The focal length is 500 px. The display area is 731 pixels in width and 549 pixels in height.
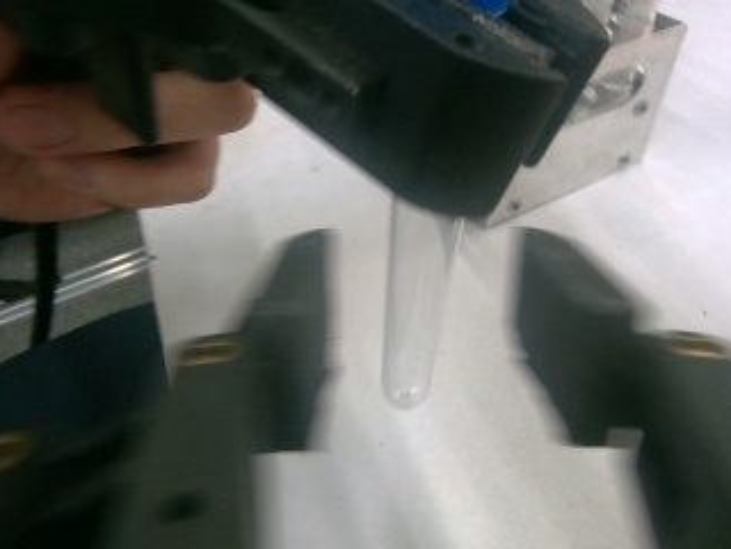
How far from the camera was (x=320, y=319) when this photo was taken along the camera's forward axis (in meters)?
0.078

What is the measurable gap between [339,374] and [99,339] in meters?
0.168

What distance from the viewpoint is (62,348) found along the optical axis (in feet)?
0.953

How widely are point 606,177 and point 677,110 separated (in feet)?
0.268

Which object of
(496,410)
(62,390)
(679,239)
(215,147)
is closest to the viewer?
(215,147)

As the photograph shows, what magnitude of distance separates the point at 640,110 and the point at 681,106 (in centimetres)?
8.5

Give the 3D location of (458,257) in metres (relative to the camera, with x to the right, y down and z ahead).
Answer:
(0.045, -0.008, 0.239)

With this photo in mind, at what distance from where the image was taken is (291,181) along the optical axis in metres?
0.297

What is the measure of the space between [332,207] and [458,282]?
0.088m

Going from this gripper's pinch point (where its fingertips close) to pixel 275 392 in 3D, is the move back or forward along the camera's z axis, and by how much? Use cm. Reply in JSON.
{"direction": "back", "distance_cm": 3.8}

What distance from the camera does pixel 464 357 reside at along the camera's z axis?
20.2 cm

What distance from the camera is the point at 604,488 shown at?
6.35 inches

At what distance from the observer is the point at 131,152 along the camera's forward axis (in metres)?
0.144

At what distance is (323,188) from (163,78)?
0.164 metres

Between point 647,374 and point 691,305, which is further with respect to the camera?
point 691,305

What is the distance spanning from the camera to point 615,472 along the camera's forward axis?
0.538 ft

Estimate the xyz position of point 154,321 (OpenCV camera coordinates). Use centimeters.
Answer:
(-12.6, 2.8, 30.2)

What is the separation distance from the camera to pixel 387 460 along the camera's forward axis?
0.588 ft

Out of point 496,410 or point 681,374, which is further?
point 496,410

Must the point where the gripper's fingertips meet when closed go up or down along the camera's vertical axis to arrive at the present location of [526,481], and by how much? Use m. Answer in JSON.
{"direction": "down", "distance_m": 0.064}

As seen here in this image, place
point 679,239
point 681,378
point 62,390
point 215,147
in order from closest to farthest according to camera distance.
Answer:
point 681,378 → point 215,147 → point 679,239 → point 62,390

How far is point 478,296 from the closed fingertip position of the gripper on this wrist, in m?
0.116

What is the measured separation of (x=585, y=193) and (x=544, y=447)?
14.2cm

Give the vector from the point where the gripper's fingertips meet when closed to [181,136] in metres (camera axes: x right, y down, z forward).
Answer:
(-0.064, -0.044, 0.026)

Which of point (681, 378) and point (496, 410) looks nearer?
point (681, 378)

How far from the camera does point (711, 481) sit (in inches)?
1.92

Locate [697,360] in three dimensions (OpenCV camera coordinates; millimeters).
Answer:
(44, 11, 63)
